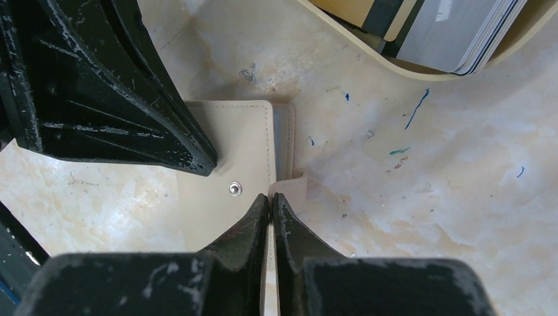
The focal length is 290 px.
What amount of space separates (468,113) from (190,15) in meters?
0.172

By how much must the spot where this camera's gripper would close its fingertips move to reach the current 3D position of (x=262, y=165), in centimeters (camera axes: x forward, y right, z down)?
(1.1, -0.6, -1.7)

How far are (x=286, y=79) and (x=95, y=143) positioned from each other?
0.109 m

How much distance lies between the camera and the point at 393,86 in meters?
0.159

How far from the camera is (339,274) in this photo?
0.032m

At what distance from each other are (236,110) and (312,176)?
0.066 metres

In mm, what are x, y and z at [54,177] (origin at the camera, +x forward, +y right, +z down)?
(241, -192, 15)

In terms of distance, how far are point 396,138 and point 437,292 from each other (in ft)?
0.485

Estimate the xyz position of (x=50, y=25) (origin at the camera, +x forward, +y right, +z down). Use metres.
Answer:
(0.095, -0.077, -0.046)

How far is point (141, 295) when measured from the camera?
30mm

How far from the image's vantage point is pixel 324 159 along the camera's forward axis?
7.11 inches

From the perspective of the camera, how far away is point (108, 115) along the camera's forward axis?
0.422 ft

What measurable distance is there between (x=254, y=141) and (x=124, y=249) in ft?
0.571

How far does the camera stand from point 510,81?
0.146 metres

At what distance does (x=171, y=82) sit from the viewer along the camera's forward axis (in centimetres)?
13.5

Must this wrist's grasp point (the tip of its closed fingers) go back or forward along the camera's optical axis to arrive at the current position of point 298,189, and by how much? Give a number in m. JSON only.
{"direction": "forward", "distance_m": 0.027}

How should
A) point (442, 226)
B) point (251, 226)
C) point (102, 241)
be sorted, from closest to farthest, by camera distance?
point (251, 226) → point (442, 226) → point (102, 241)

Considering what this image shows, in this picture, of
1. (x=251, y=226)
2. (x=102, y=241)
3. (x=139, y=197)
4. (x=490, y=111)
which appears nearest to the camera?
(x=251, y=226)

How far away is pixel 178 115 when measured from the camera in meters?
0.136

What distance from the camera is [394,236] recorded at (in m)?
0.184

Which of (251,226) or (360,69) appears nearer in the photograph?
(251,226)

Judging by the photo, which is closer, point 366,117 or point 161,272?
point 161,272

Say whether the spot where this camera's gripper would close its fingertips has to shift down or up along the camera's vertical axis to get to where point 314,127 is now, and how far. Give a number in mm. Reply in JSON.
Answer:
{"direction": "up", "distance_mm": 41}

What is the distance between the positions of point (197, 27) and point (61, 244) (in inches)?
9.37

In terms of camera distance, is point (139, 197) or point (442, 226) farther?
point (139, 197)

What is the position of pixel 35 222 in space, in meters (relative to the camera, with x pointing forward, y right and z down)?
(0.263, -0.229, 0.059)

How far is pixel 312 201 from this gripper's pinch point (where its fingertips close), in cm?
4.9
